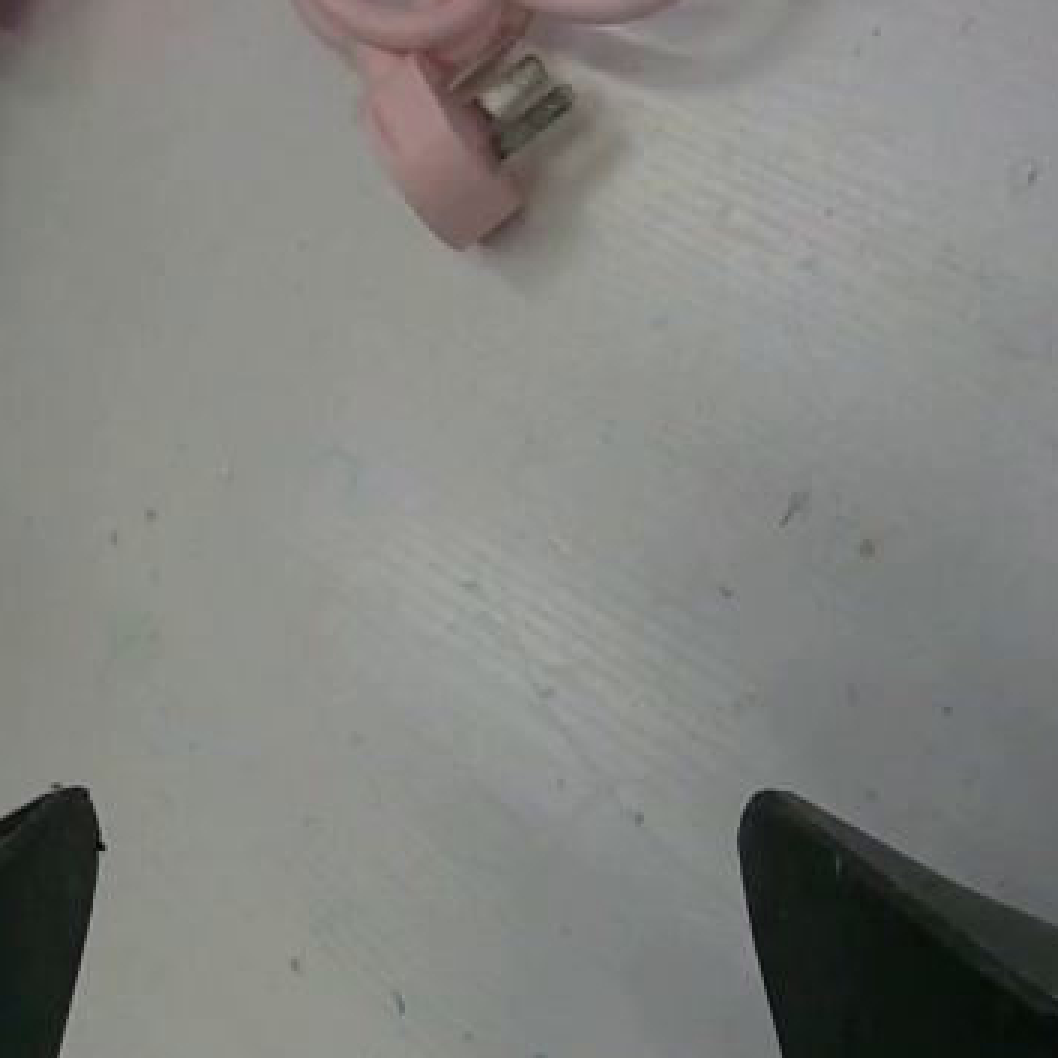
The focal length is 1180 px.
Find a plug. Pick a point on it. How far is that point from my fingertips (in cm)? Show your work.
Where the fingertips would meet: at (417, 820), depth ≈ 14.9 cm
Plug: at (448, 136), depth ≈ 23.0 cm
Forward = object depth - fingertip depth = 23.0 - 14.9 = 8.1 cm
Right of the fingertips ≈ 0.5 cm
Down from the fingertips ≈ -12.4 cm
Total distance = √(forward² + right² + down²) = √(8.1² + 0.5² + (-12.4)²) = 14.8 cm
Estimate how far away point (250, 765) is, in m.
0.29
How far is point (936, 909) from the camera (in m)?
0.10
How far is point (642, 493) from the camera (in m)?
0.23
